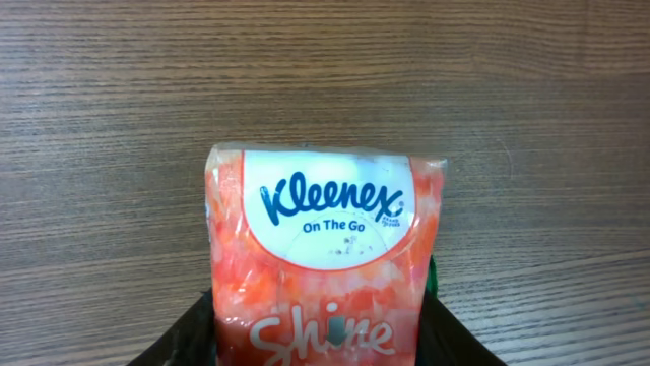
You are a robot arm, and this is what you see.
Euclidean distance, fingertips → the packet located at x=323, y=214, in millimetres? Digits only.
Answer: 39
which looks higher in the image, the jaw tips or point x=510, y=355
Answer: the jaw tips
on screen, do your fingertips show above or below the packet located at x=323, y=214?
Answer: below
